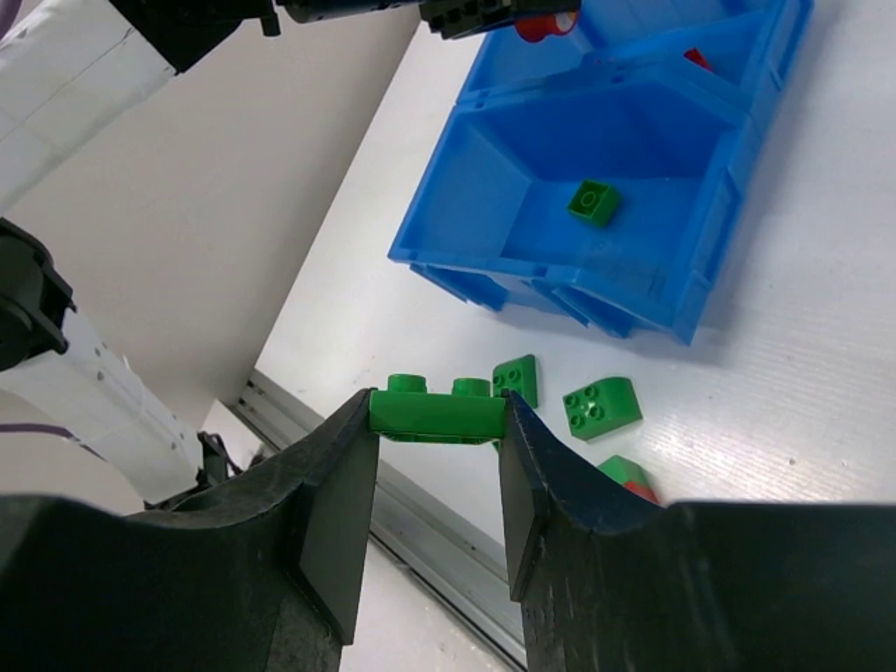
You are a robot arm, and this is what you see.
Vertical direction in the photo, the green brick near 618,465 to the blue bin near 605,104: up.
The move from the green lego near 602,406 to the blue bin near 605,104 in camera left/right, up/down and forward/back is 0.1 inches right, 8.3 inches up and 0.2 inches back.
